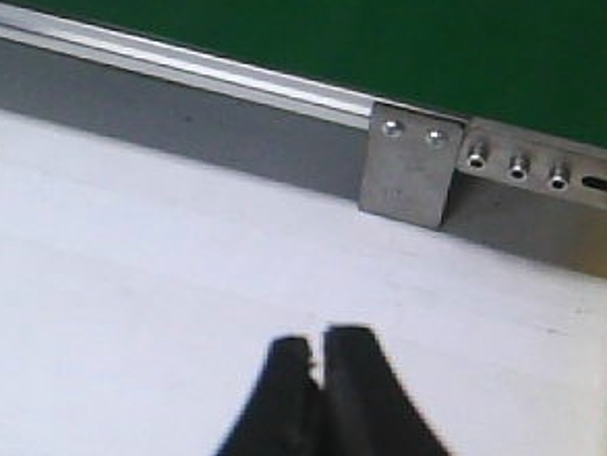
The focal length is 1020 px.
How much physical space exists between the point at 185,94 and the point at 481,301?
0.506 feet

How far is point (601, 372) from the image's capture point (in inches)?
14.91

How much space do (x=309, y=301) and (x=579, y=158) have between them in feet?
0.37

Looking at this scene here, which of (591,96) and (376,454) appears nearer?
(376,454)

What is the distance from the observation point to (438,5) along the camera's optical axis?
37.5 cm

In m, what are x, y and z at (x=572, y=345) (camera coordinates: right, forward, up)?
(0.100, 0.384, -0.043)

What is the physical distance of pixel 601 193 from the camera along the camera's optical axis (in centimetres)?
35.4

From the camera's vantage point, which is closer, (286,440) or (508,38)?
(286,440)

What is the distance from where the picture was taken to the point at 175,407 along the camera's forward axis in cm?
36.7

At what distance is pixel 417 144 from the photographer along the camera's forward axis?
14.26 inches

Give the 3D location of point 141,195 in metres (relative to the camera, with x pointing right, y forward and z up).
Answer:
(-0.065, 0.412, 0.013)

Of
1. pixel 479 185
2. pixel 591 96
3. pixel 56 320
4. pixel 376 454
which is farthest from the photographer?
pixel 479 185

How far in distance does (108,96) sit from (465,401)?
0.642 ft

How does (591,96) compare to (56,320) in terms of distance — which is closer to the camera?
(591,96)

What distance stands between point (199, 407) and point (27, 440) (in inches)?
2.32

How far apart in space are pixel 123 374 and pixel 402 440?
0.29 m

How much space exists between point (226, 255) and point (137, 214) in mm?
40

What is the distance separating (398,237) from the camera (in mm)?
406

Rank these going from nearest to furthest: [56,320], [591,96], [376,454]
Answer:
[376,454] → [591,96] → [56,320]

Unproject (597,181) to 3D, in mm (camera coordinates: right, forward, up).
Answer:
(101, 350, 16)

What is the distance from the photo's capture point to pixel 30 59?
0.45 m

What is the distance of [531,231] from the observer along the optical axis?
40.9 centimetres

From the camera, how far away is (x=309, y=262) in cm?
39.8
